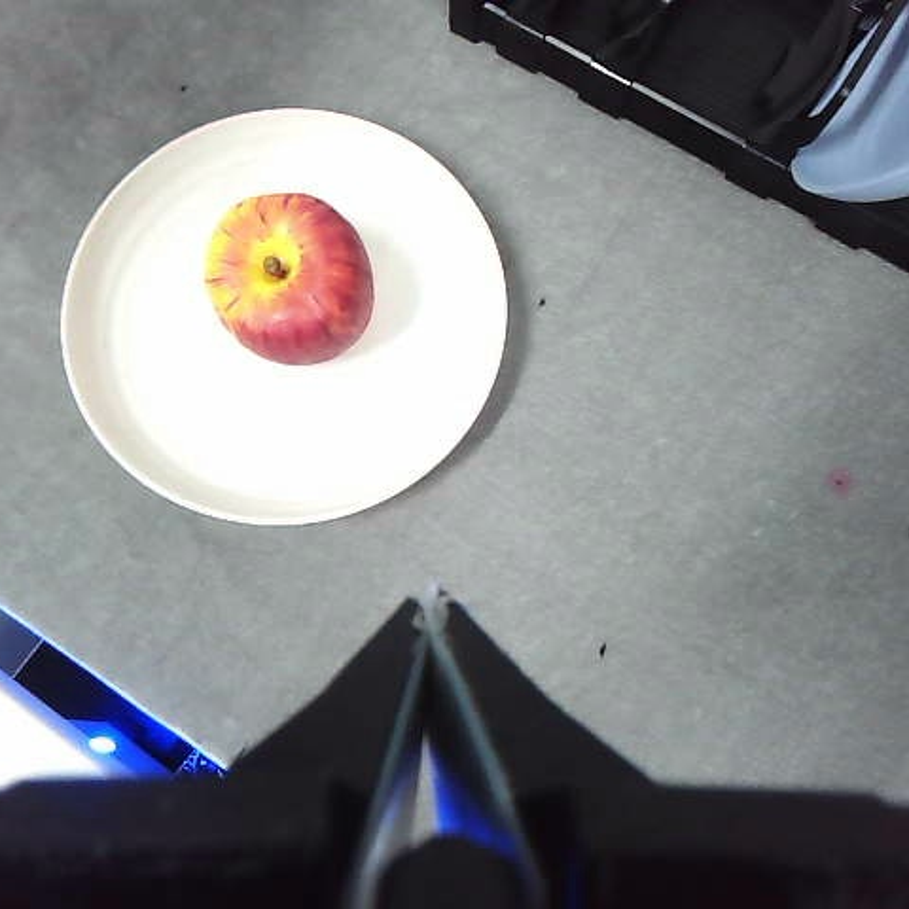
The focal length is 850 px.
Would pulling the apple at (286,264) to the left bring it closer to the centre of the photo?

no

Which would need a bigger patch of clear table to be put down, the plate at (231,434) or the apple at (286,264)?

the plate

If a camera held a short fixed distance away must tile images to capture a whole object, which of the apple at (286,264) or the plate at (231,434) would need fewer tiles?

the apple

